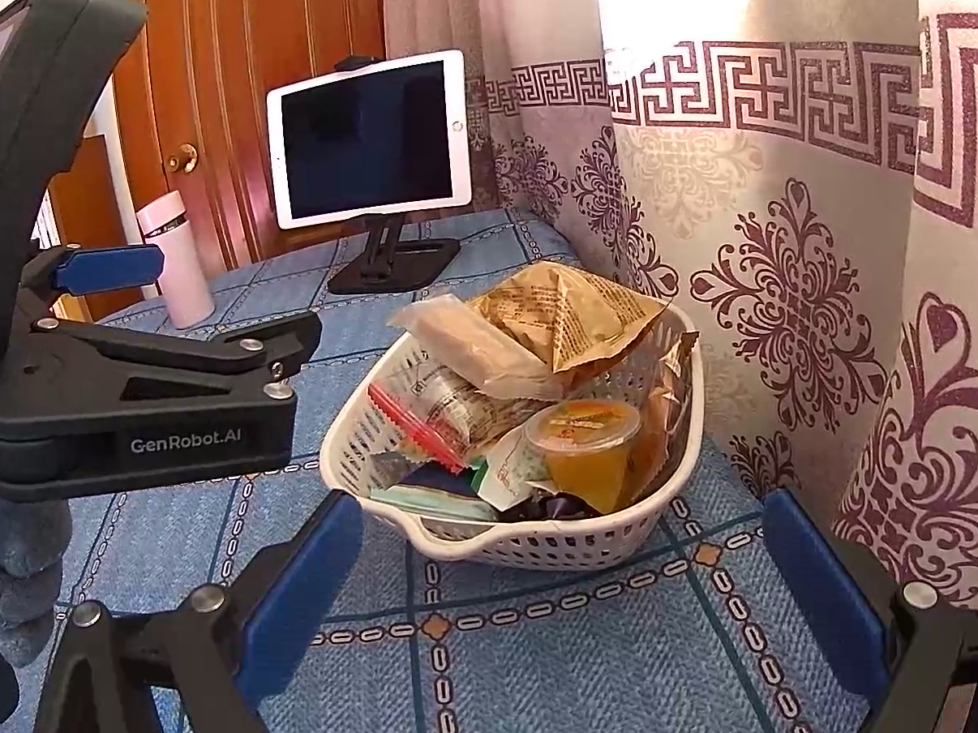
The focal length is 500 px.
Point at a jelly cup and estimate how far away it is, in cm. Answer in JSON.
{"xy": [582, 437], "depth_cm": 18.3}
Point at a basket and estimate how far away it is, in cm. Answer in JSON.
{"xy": [362, 430], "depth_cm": 23.0}
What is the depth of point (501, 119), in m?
0.64
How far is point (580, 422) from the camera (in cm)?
19.2
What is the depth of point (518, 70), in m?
0.50
